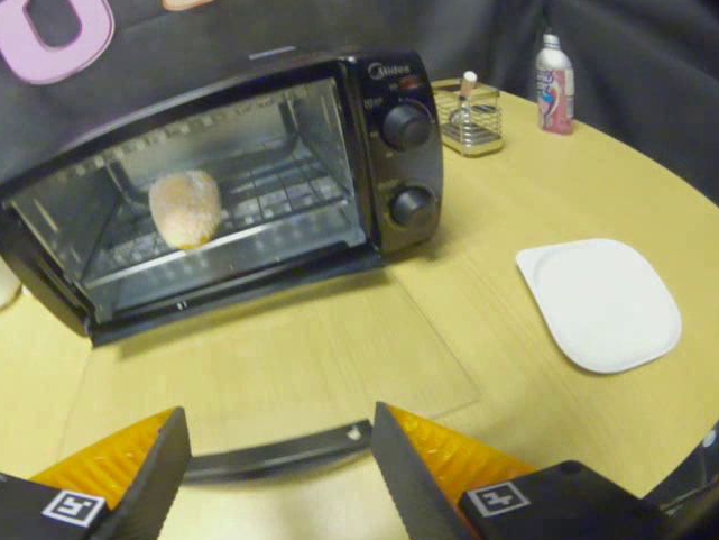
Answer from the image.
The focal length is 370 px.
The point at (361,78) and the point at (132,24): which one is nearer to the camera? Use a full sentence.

In the comparison between the point at (361,78) and the point at (132,24), the closer to the camera is the point at (361,78).

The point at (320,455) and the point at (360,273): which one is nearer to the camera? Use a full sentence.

In the comparison between the point at (320,455) and the point at (360,273), the closer to the camera is the point at (320,455).

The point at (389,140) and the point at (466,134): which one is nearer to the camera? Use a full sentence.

In the comparison between the point at (389,140) and the point at (466,134), the closer to the camera is the point at (389,140).

